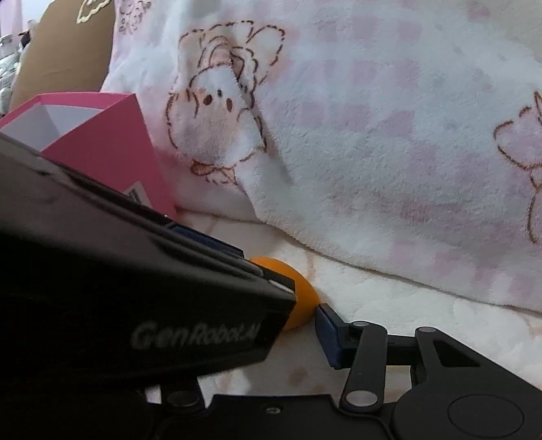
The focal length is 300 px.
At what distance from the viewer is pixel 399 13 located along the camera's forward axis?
0.436 ft

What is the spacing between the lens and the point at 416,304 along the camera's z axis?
0.15m

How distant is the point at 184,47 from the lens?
7.71 inches

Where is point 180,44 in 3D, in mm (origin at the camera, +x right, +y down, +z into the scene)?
(-69, -136, 197)

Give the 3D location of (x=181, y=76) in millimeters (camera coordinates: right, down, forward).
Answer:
(-66, -108, 201)

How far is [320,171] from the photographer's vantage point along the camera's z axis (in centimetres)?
17.1

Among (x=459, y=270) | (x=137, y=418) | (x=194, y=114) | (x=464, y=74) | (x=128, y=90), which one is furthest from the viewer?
(x=128, y=90)

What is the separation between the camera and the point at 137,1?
232 millimetres

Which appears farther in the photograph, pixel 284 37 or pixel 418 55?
pixel 284 37

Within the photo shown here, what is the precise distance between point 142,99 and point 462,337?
28.1cm

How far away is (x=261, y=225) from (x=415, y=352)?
0.14m

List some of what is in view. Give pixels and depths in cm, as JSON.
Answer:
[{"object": "cardboard sheet", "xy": [66, 43], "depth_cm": 39.1}]

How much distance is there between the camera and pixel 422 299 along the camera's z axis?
0.15 m

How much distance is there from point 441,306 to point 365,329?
0.268 ft

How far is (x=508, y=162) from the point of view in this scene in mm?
112

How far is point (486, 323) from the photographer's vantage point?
133 millimetres

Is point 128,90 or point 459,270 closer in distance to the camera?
point 459,270
